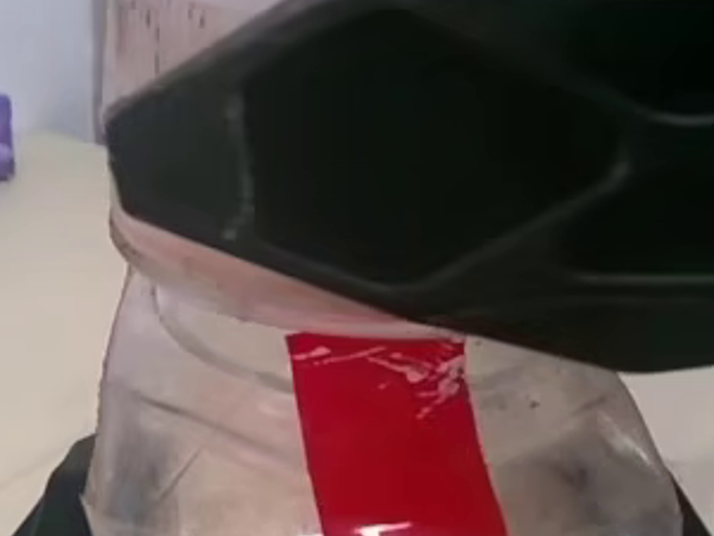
Let me know the depth of point (334, 337).
(A) 2.1 centimeters
(B) 6.3 centimeters
(C) 3.7 centimeters
Answer: B
What's the depth of point (365, 403) in this frame?
(A) 6.2 centimeters
(B) 2.9 centimeters
Answer: A
How far away does point (686, 518) sit from the point where this was shot?
(A) 4.3 centimeters
(B) 7.2 centimeters
Answer: B
Say how far point (479, 418) is from point (686, 518).
(A) 3.6 centimeters
(B) 2.1 centimeters
Answer: B
Quick one: depth of point (479, 418)?
(A) 6.3 centimeters
(B) 3.7 centimeters
Answer: A
I'm checking: point (489, 520) further than 10 centimeters from the camera?
(A) No
(B) Yes
Answer: A
